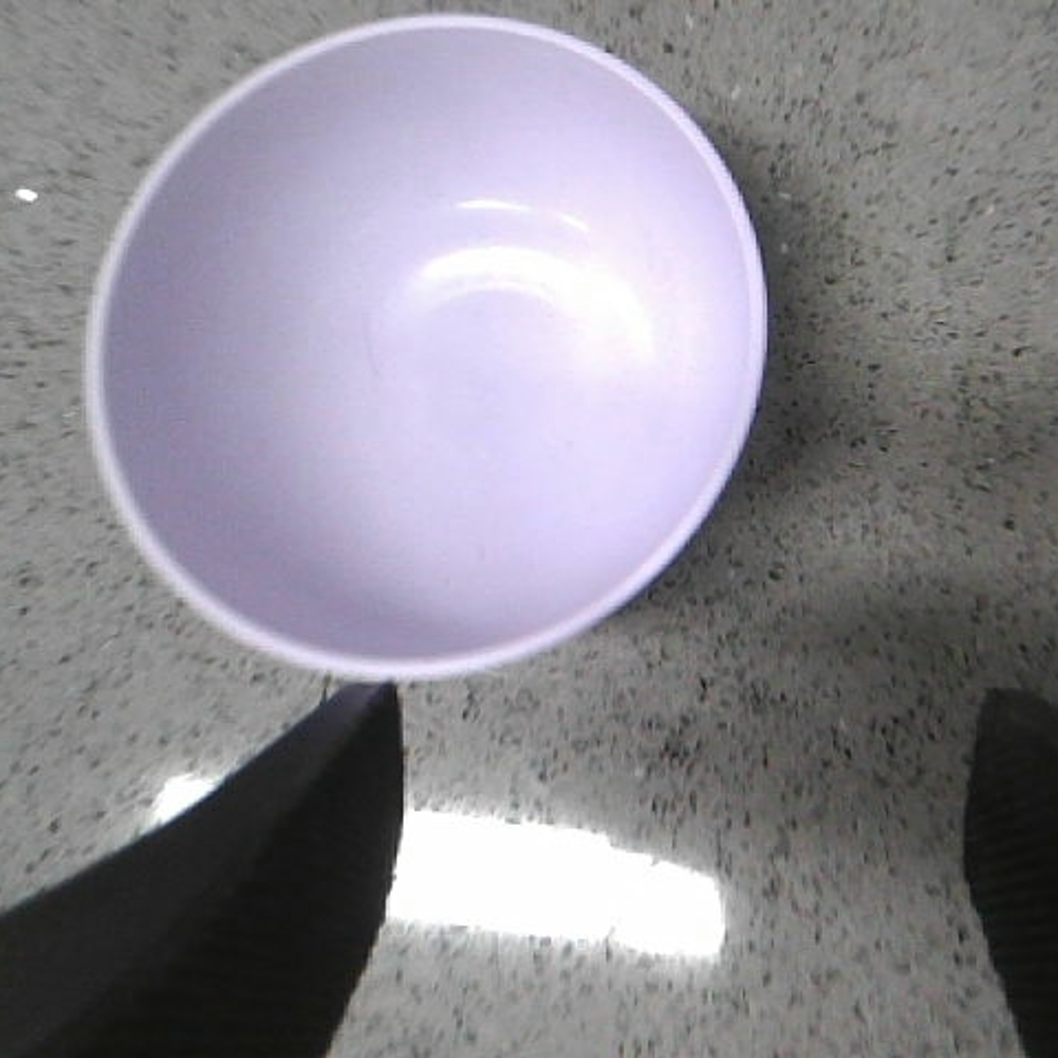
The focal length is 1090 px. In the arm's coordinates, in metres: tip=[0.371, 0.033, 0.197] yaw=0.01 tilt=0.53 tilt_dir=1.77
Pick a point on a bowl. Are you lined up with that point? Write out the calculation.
Bowl: at (428, 314)
Where the gripper would land: (745, 709)
Offset right in the image ≈ -0.078 m
Offset up in the image ≈ 0.094 m
Image right, in the arm's axes = (cos(yaw), sin(yaw)) = (cos(0.01), sin(0.01)) = (1.000, 0.010)
Image up, in the arm's axes = (-sin(yaw), cos(yaw)) = (-0.010, 1.000)
Move = offset right × image right + offset up × image up = -0.078 × (1.000, 0.010) + 0.094 × (-0.010, 1.000) = (-0.079, 0.093) m
Goal = tip + move = (0.371, 0.033) + (-0.079, 0.093) = (0.292, 0.126) m
Distance to move = √((-0.079)² + 0.093²) = 0.122 m
Lined up (within 0.02 m)? 0.122 ≥ 0.02, so no
